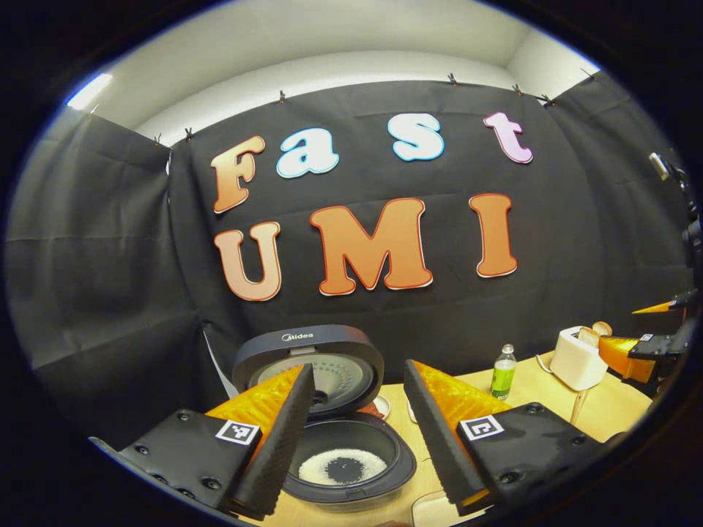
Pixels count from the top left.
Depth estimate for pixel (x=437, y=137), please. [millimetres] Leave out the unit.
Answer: 638
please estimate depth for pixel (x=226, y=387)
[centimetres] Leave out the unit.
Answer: 88.7
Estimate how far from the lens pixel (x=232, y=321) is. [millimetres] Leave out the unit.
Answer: 888
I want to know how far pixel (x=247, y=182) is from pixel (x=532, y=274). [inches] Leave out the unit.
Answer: 41.5
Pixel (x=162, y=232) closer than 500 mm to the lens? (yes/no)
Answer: No
